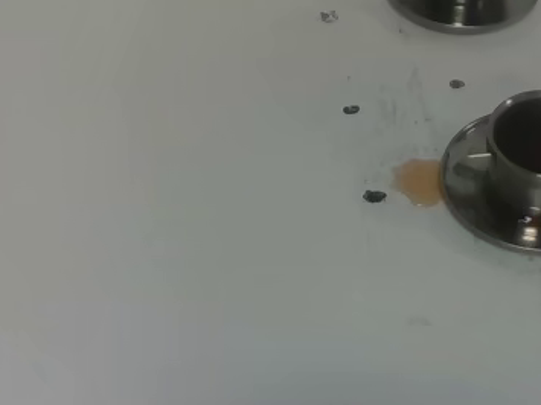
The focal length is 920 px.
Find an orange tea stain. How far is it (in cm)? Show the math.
Position in the image: (418, 177)
Edges: (393, 182), (439, 182)
Apparent size = 439 − 393 = 46 px
Physical size ≈ 2.3 cm
Distance = focal length × physical size / apparent size = 920 × 2.3 / 46 = 46.0 cm
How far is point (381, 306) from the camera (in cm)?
41.8
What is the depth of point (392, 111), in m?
0.49
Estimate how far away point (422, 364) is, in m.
0.40
